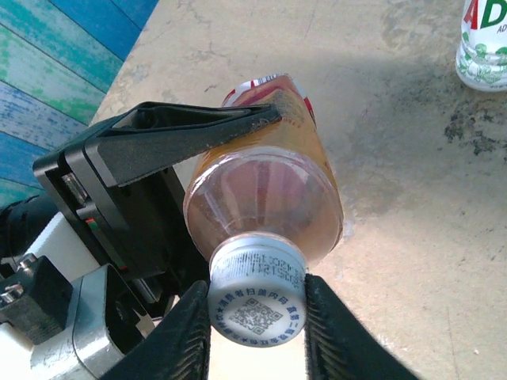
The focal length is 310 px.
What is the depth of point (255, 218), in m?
0.113
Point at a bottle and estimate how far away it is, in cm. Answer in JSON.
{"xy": [263, 211], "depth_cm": 11.4}
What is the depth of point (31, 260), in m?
0.096
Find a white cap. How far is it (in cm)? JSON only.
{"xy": [256, 294], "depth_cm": 8.7}
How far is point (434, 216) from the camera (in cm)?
28.3
